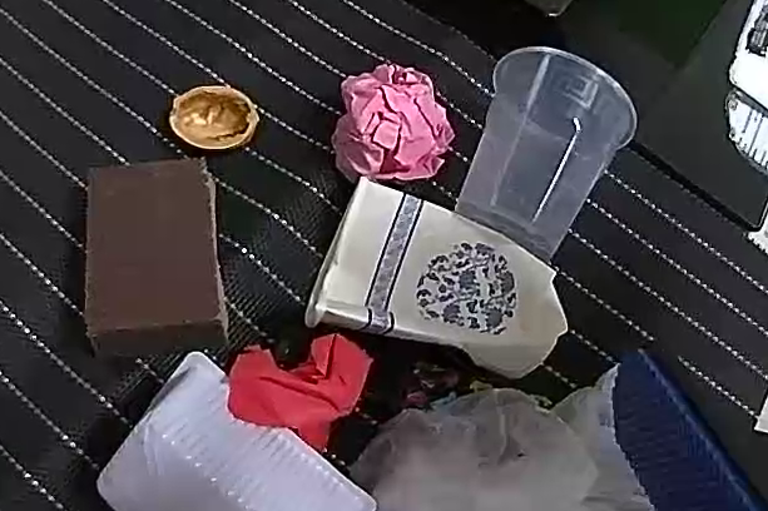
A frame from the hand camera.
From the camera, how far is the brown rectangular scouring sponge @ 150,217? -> 28.0 centimeters.
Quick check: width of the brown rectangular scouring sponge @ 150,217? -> 4.8 centimeters.
